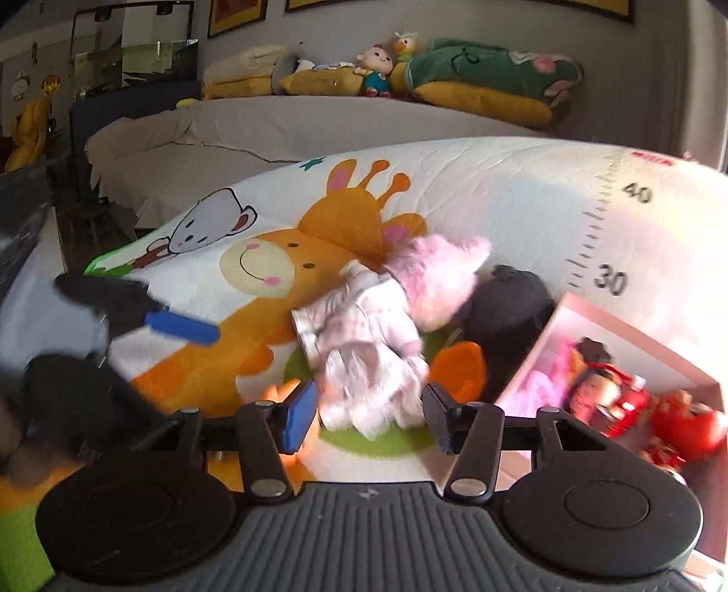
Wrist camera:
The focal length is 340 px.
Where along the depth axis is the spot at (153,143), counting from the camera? Around 162.5 cm.
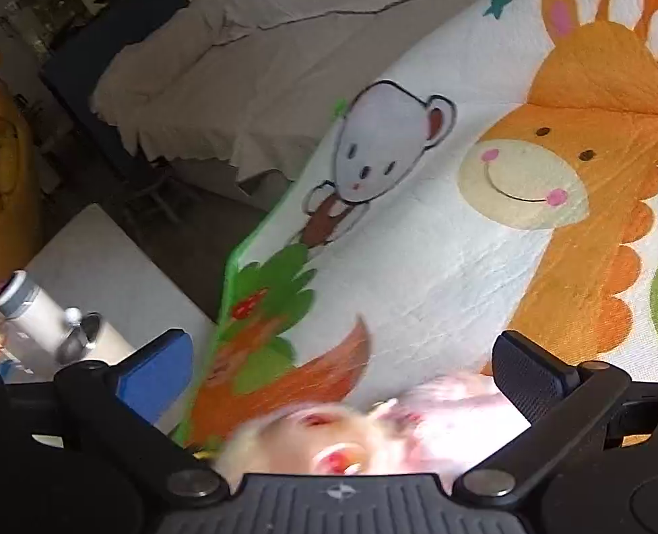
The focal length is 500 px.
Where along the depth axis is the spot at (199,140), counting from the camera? Around 143.9 cm.
